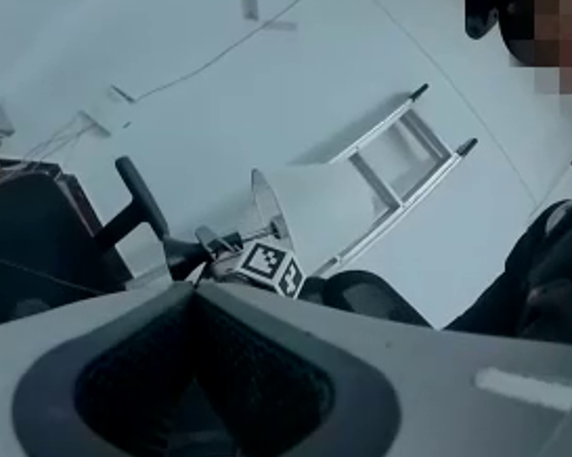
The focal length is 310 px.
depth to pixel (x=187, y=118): 142 centimetres.
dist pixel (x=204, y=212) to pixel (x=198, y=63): 76 centimetres.
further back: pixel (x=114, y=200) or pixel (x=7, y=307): Pixel (x=114, y=200).
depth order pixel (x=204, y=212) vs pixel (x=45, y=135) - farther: Pixel (x=204, y=212).
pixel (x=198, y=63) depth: 139 centimetres.
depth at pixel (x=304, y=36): 144 centimetres.
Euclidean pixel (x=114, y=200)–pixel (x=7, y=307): 121 centimetres.
